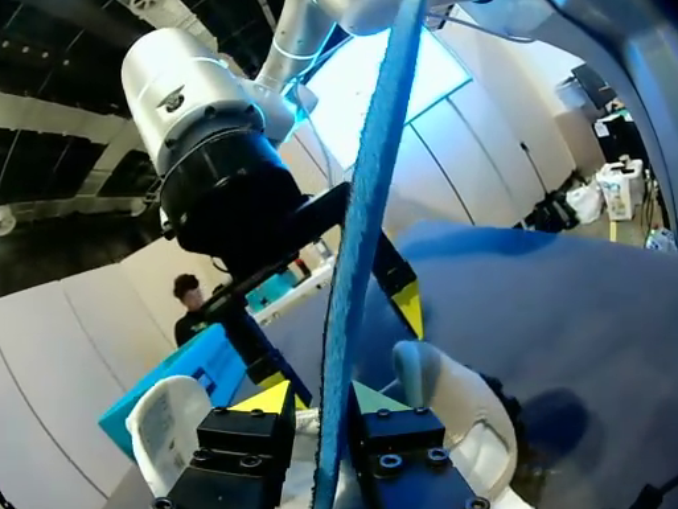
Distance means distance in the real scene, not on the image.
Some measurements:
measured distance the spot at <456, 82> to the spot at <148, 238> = 227.1 inches
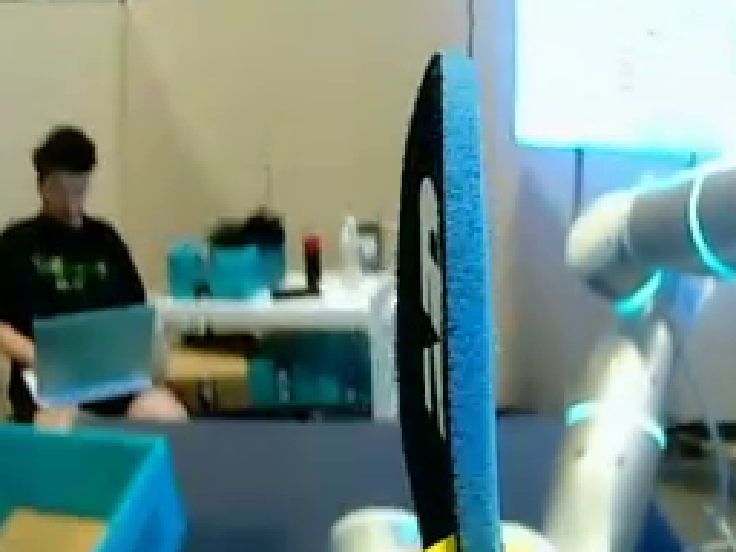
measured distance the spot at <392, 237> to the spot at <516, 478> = 62.8 inches
